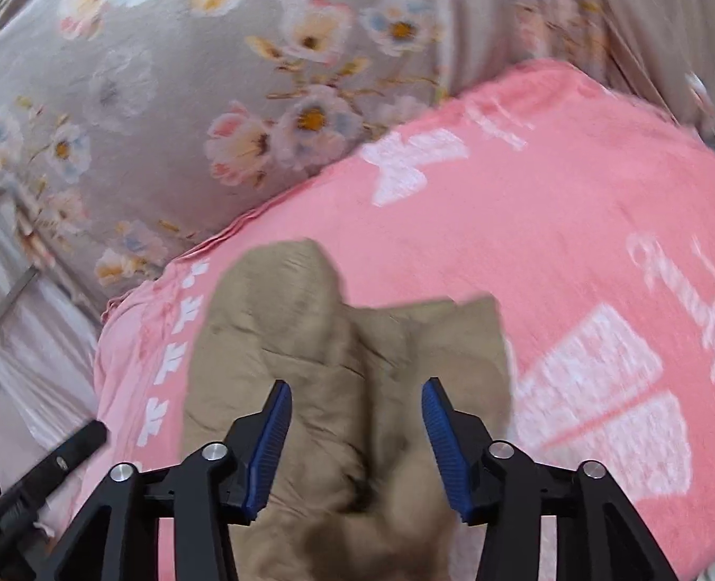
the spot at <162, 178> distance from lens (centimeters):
67.6
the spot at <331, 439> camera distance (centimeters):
19.1
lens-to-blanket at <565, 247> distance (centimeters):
32.0
